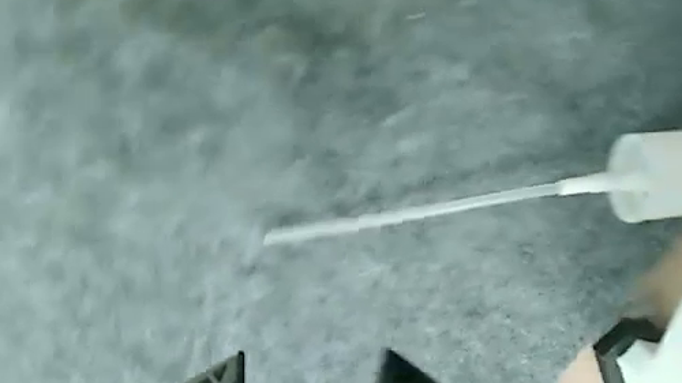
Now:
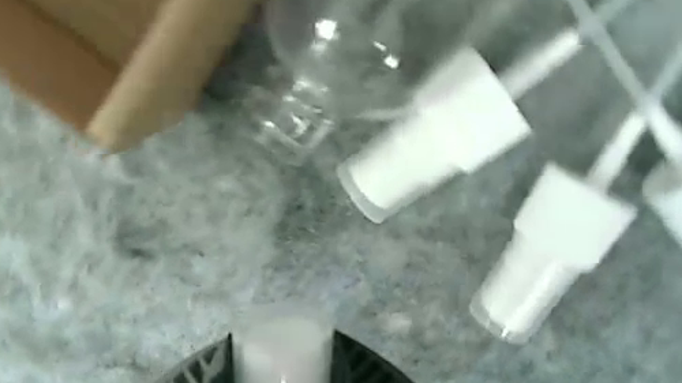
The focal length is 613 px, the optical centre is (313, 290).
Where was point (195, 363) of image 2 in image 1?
on the gripper
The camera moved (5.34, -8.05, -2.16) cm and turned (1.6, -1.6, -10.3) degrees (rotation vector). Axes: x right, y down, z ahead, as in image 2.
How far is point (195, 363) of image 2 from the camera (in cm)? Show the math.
In image 1: it moves with the camera, so can't triangulate
Estimated depth ≈ 12.3 cm
